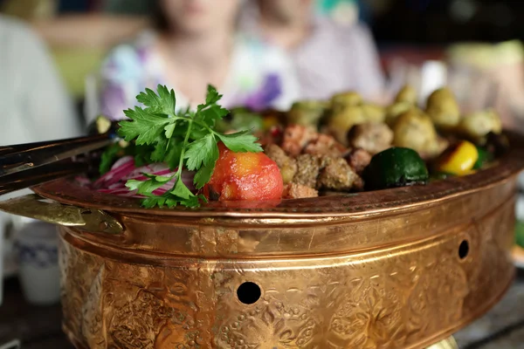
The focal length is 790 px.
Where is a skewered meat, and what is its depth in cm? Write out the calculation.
Position in the image: (336, 174)
Edges: (319, 175), (358, 176)
Size in pixels = sqrt((358 - 319)**2 + (176 - 175)**2) = 39 px
Physical size ~ 3.2 cm
Distance = focal length * physical size / size in pixels = 790 * 3.2 / 39 = 64.8 cm
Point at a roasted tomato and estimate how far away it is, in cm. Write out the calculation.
Position in the image: (244, 177)
Edges: (211, 176), (281, 178)
Size in pixels = sqrt((281 - 211)**2 + (178 - 176)**2) = 70 px
Physical size ~ 5.1 cm
Distance = focal length * physical size / size in pixels = 790 * 5.1 / 70 = 57.6 cm
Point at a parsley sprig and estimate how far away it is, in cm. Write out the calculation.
Position in the image: (179, 144)
Edges: (127, 182), (249, 132)
Size in pixels = sqrt((249 - 127)**2 + (182 - 132)**2) = 132 px
Physical size ~ 9.9 cm
Distance = focal length * physical size / size in pixels = 790 * 9.9 / 132 = 59.2 cm
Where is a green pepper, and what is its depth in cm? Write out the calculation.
Position in the image: (395, 169)
Edges: (363, 174), (425, 165)
Size in pixels = sqrt((425 - 363)**2 + (174 - 165)**2) = 63 px
Physical size ~ 5.0 cm
Distance = focal length * physical size / size in pixels = 790 * 5.0 / 63 = 62.7 cm
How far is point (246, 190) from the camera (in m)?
0.577
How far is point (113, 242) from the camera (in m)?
0.583
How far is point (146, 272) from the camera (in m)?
0.571
